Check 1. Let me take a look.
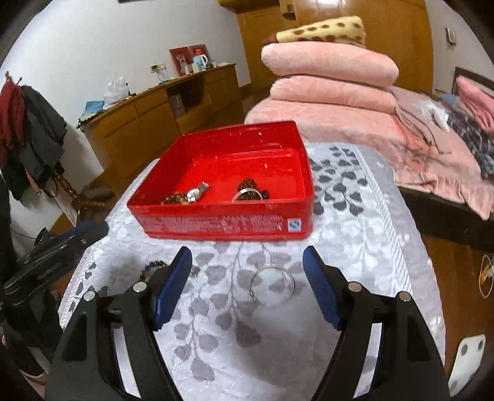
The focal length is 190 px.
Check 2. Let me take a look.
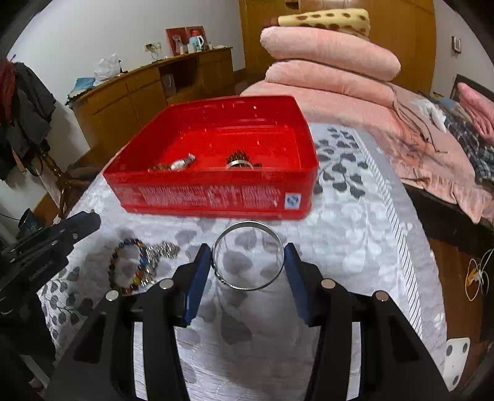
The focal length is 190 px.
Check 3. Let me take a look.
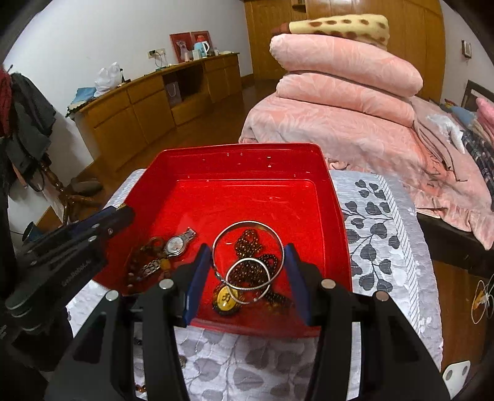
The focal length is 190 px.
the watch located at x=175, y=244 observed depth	223 mm
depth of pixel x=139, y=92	1165 mm
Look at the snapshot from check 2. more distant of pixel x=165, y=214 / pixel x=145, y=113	Pixel x=145, y=113
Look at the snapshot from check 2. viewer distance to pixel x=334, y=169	252 mm
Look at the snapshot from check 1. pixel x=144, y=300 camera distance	60 mm
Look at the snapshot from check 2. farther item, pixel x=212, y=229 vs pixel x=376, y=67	Pixel x=376, y=67
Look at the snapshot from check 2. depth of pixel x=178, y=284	73 mm
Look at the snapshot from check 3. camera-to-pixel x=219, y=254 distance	220 mm
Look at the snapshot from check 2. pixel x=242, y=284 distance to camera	157 mm
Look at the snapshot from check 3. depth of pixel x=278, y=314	161 mm
